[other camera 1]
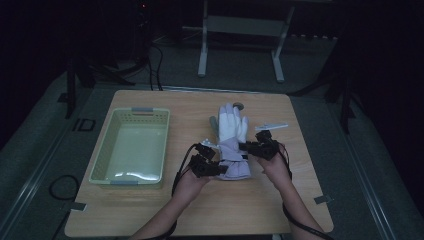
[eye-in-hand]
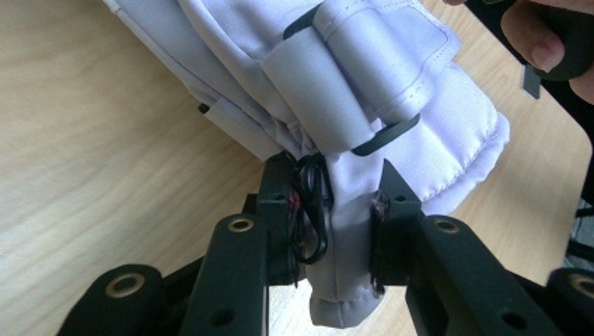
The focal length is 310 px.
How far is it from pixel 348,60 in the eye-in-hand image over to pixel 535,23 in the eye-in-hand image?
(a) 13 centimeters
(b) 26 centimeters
(a) 13 centimeters

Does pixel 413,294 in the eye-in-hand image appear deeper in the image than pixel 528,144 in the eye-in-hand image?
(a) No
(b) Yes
(a) No

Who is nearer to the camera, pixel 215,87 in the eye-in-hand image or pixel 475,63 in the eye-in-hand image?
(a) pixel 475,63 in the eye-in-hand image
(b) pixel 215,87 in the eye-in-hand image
(b) pixel 215,87 in the eye-in-hand image

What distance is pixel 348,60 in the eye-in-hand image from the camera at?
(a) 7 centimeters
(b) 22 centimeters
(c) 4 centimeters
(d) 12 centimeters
(a) 7 centimeters

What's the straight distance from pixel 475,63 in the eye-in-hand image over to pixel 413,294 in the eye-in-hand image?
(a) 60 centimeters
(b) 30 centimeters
(b) 30 centimeters

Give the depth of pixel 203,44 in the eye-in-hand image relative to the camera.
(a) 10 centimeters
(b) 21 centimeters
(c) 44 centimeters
(a) 10 centimeters

